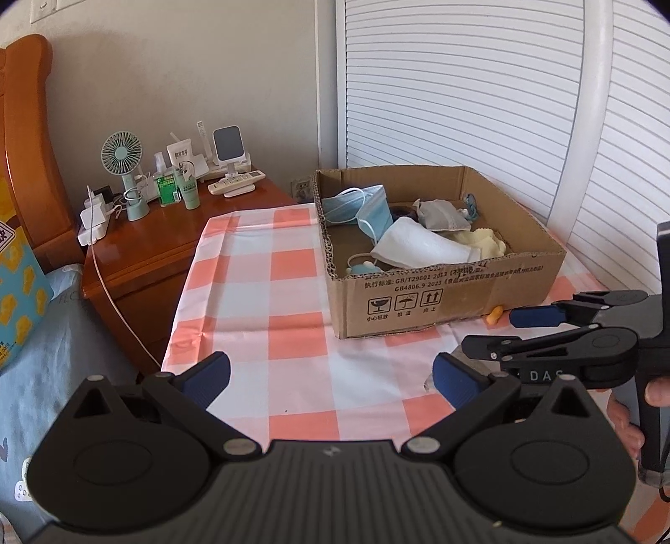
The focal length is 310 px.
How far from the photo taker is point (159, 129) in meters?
0.702

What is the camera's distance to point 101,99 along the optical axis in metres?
0.549

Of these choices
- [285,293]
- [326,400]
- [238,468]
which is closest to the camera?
[238,468]

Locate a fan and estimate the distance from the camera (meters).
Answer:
(119,157), 0.537 meters

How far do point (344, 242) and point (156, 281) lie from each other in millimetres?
375

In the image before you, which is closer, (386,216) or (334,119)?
(386,216)

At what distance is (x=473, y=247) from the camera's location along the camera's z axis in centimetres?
35.3

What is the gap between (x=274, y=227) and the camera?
44.5 centimetres

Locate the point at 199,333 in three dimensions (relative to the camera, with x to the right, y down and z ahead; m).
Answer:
(-0.134, 0.055, 0.292)

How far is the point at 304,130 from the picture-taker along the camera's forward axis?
37.45 inches

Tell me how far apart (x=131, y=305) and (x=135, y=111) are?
53.4 cm

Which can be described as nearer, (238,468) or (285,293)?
(238,468)

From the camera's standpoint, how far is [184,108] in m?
0.708

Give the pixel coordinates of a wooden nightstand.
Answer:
(159, 250)

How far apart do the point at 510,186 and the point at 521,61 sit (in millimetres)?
257

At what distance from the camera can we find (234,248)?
407 millimetres

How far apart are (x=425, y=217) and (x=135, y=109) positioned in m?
0.792

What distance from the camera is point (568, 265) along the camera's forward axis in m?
0.361

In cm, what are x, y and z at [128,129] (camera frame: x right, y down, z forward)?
(-55.6, -41.0, 64.6)
